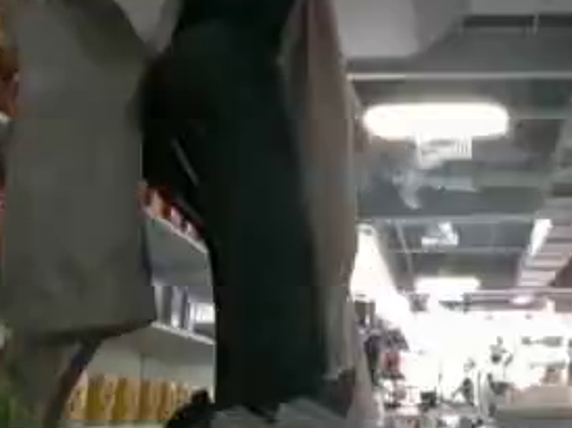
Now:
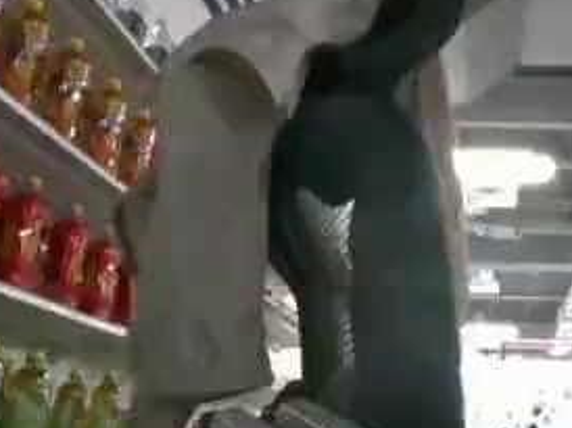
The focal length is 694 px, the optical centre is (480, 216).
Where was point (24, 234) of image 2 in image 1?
out of view
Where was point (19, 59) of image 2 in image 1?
out of view
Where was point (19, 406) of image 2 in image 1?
out of view
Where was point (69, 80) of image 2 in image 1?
out of view
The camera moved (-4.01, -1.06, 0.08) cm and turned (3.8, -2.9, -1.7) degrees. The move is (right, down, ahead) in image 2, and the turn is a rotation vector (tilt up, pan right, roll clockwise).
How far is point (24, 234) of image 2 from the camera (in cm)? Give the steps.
In image 1: out of view, so can't triangulate
Estimated depth ≈ 80.3 cm
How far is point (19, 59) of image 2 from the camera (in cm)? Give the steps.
In image 1: out of view, so can't triangulate
Estimated depth ≈ 77.6 cm
